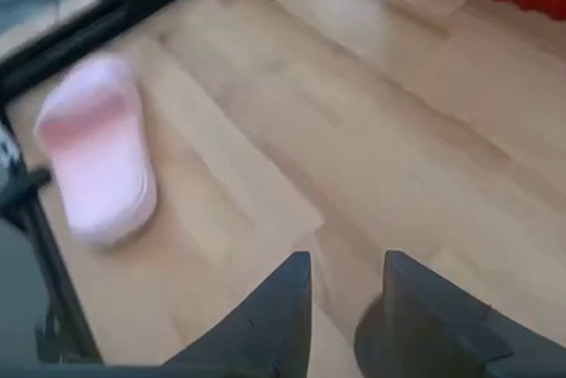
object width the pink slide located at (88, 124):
92 millimetres.
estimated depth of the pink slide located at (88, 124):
439 millimetres.
